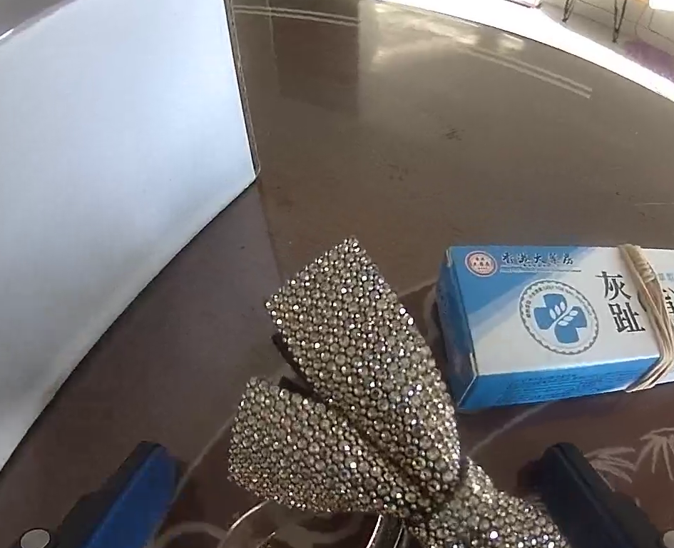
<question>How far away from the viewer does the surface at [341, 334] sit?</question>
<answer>It's about 0.084 metres away.</answer>
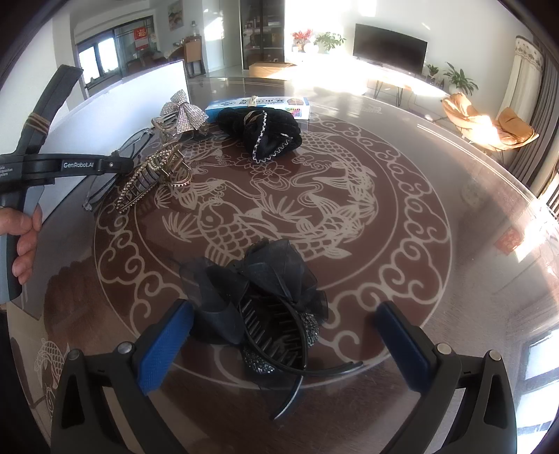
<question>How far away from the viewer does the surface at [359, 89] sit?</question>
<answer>It's about 2.099 metres away.</answer>
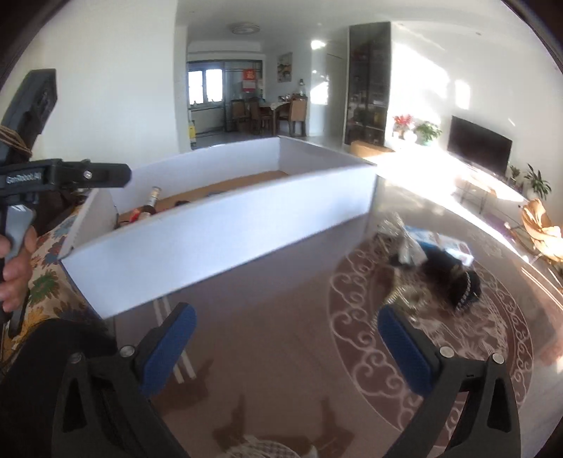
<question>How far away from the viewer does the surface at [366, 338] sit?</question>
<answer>It's about 0.185 metres away.</answer>
